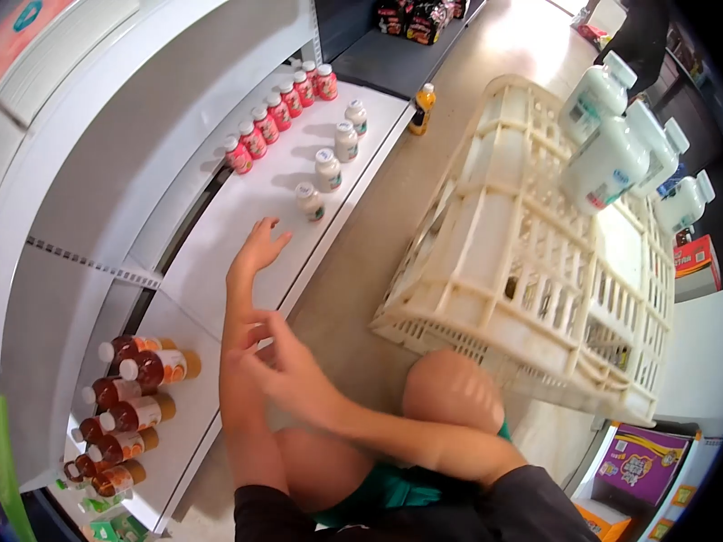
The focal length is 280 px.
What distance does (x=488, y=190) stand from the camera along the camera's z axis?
0.21 m

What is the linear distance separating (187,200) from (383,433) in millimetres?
794

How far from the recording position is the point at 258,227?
491 mm

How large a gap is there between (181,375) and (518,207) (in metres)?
0.66

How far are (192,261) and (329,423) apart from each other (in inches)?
24.57

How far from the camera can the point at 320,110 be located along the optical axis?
0.77 m

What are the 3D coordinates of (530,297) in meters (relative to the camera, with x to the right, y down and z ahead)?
(0.132, 0.021, 0.187)

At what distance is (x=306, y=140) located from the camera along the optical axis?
2.365 feet

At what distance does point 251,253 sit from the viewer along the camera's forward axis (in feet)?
1.42

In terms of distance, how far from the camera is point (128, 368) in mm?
352

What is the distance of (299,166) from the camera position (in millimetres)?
696

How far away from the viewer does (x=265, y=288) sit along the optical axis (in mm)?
633

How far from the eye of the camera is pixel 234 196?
0.69 m

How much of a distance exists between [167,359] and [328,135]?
27.48 inches

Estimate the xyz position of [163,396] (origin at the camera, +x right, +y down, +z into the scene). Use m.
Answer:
(-0.493, 0.327, 0.520)

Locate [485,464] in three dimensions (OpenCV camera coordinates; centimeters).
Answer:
(14.9, 21.9, 23.8)

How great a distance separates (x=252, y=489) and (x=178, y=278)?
584 mm

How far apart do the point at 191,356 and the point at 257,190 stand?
46.7cm
